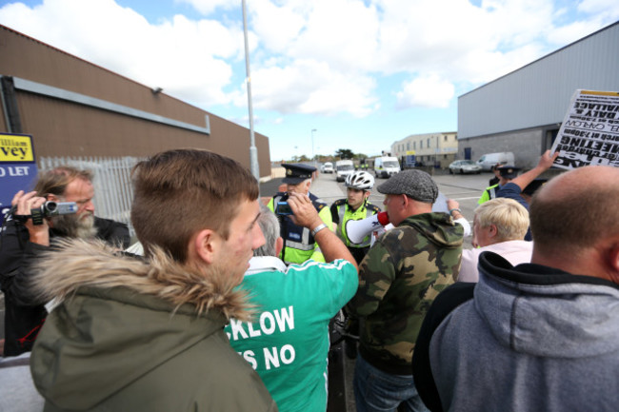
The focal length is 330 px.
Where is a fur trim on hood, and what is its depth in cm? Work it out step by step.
Position in the image: (135, 277)
Edges: (36, 262), (246, 296)
Apparent size = √((246 − 36)² + (296 − 262)²) = 213 px
Physical size ≈ 46.8 cm
Distance = focal length × physical size ÷ apparent size = 330 × 46.8 ÷ 213 = 72.5 cm
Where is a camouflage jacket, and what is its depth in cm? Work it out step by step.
Position in the image: (404, 285)
Edges: (371, 363), (436, 213)
Apparent size = √((436 − 371)² + (363 − 213)²) = 163 px
Physical size ≈ 65.4 cm
Distance = focal length × physical size ÷ apparent size = 330 × 65.4 ÷ 163 = 132.4 cm
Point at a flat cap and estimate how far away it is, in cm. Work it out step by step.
Position in the image: (411, 186)
Edges: (381, 184), (437, 188)
Apparent size = √((437 − 381)² + (188 − 184)²) = 56 px
Physical size ≈ 24.3 cm
Distance = focal length × physical size ÷ apparent size = 330 × 24.3 ÷ 56 = 143.2 cm
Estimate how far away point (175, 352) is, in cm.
65.7
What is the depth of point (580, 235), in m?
0.773
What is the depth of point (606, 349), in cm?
68.6
